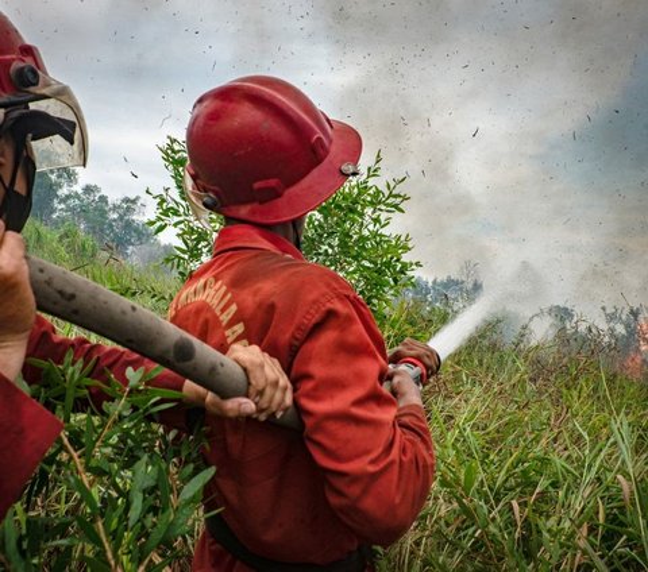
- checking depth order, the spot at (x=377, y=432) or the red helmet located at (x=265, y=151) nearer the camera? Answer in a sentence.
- When the spot at (x=377, y=432) and the red helmet located at (x=265, y=151) are compared by distance to the camera, the closer is the spot at (x=377, y=432).
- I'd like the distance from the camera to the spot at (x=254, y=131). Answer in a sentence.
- The range from the camera to the spot at (x=254, y=131) is 4.7 ft.
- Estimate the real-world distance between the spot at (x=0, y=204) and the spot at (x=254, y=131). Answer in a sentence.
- The spot at (x=254, y=131) lies at a distance from the spot at (x=0, y=204) of about 1.3 ft.
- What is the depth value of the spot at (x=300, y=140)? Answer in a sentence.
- The range from the camera to the spot at (x=300, y=140) is 4.8 ft.
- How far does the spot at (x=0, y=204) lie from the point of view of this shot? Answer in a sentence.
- Seen from the camera, the spot at (x=0, y=204) lies at a depth of 4.3 ft.
